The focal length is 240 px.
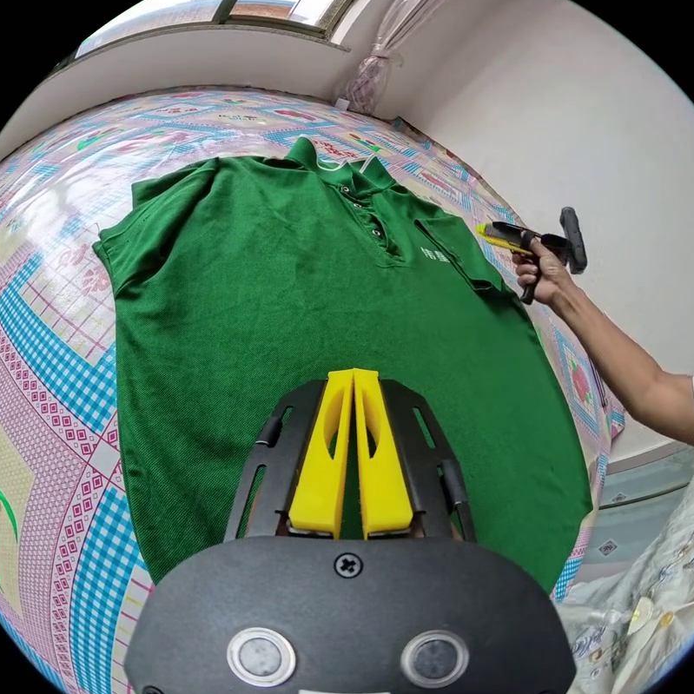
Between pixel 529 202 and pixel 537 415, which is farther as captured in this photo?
pixel 529 202

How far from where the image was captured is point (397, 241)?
13.18 inches

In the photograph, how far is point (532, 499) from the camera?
7.88 inches

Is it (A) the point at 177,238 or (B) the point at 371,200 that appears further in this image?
(B) the point at 371,200

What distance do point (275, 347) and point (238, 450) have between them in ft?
0.262

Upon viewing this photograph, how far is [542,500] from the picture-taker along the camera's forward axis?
0.674 feet

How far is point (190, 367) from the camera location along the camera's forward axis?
5.82 inches

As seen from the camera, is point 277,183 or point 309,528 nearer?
point 309,528

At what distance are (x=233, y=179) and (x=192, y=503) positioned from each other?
35.2 cm

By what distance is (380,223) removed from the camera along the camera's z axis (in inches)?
13.11

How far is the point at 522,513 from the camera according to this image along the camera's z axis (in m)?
0.186

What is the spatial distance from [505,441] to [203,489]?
0.955ft

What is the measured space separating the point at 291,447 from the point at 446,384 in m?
0.197

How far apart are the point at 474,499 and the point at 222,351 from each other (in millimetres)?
249

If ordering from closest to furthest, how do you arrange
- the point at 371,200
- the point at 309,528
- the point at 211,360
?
the point at 309,528 < the point at 211,360 < the point at 371,200

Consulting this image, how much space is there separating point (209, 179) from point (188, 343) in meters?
0.233

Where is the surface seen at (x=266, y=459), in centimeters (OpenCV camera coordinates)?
(-2.8, 3.7, 7.4)

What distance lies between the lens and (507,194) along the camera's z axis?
0.934 meters

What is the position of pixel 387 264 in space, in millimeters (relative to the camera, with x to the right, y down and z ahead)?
(50, -103, 295)

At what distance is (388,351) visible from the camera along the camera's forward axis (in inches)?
8.82

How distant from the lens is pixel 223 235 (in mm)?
215

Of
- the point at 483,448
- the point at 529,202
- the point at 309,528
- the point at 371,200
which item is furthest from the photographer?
the point at 529,202

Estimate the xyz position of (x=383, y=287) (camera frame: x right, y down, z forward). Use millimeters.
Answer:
(40, -66, 268)
